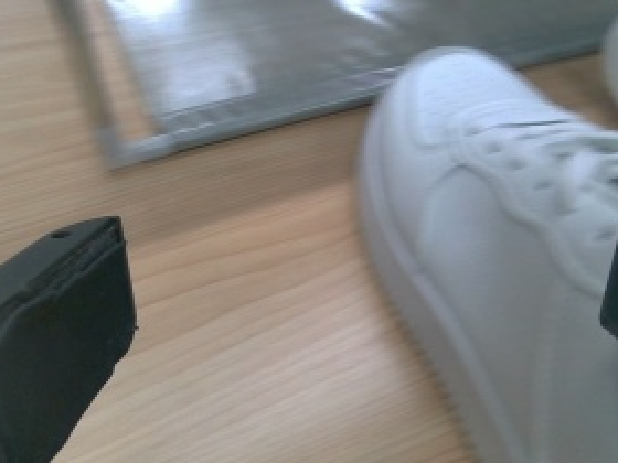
please estimate depth for the point at x=38, y=69
Report lengths in centimetres. around 30.1 centimetres
please estimate depth for the point at x=429, y=188
Report lengths in centimetres. around 18.8 centimetres
please estimate depth for the point at x=148, y=373
Report lengths in centimetres. around 19.1 centimetres
please estimate depth for the point at x=179, y=353
Report lengths in centimetres. around 19.6 centimetres
please estimate depth for the point at x=54, y=303
Report lengths in centimetres. around 6.9 centimetres
please estimate depth for the point at x=378, y=206
Report lengths in centimetres. around 21.4 centimetres
Estimate the distance that separates the point at x=38, y=69 and the point at x=179, y=353. Report lengths in centimetres. around 21.3 centimetres
